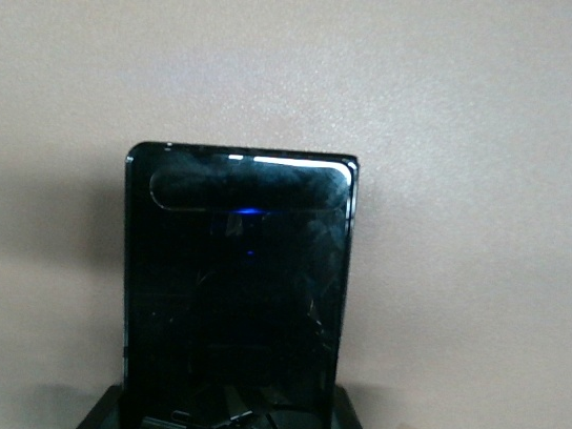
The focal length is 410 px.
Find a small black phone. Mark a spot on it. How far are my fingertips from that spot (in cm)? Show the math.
Where the fingertips would meet: at (230, 402), depth ≈ 16.4 cm
Small black phone: at (239, 231), depth ≈ 12.3 cm
Forward = object depth - fingertip depth = 12.3 - 16.4 = -4.1 cm
Right of the fingertips ≈ 0.5 cm
Down from the fingertips ≈ -6.6 cm
Straight-line distance = √(forward² + right² + down²) = √((-4.1)² + 0.5² + (-6.6)²) = 7.8 cm
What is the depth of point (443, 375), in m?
0.149
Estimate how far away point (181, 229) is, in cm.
12.4
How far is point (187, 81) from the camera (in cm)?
13.0
